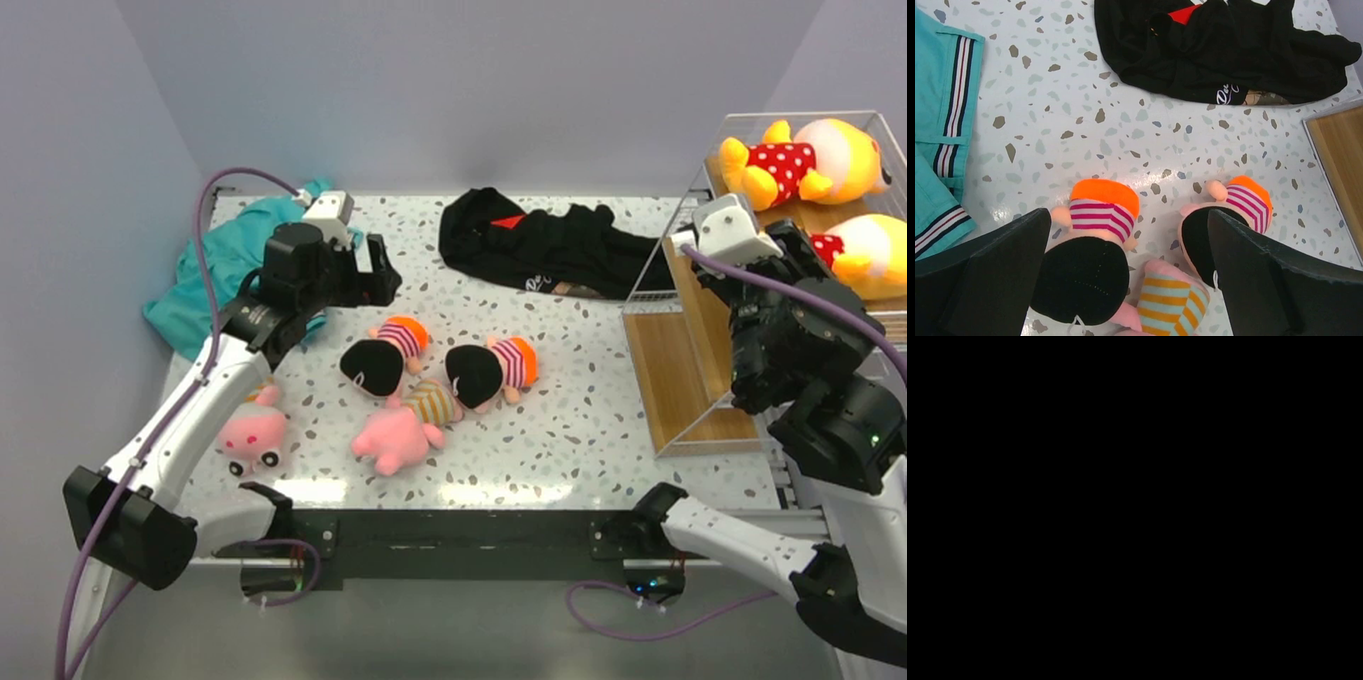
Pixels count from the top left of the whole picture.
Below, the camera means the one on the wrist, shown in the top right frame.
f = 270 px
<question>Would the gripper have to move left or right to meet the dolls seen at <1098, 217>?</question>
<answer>left</answer>
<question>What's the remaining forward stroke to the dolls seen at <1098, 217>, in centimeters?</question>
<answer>8.7</answer>
